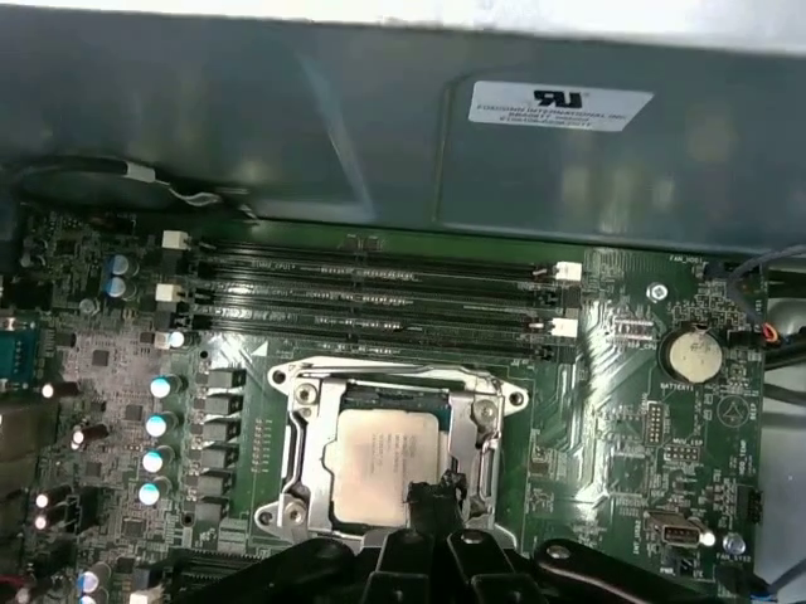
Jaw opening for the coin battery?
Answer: 2.2 centimeters.
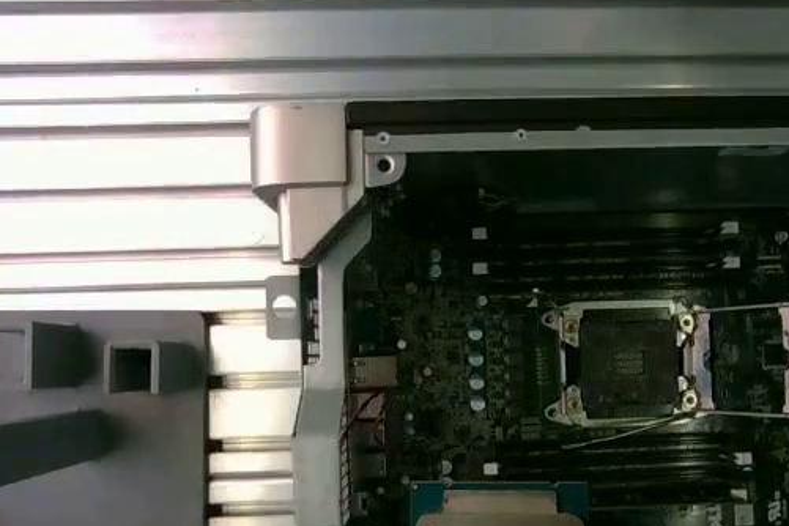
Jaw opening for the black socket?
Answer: 5.8 centimeters.
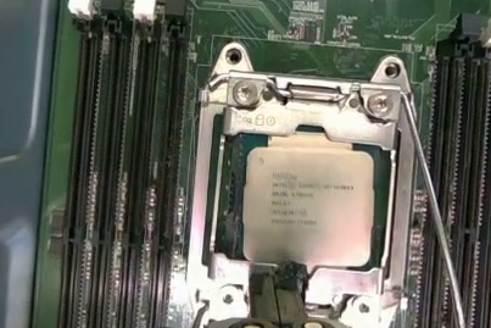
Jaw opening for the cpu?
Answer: 4.3 centimeters.
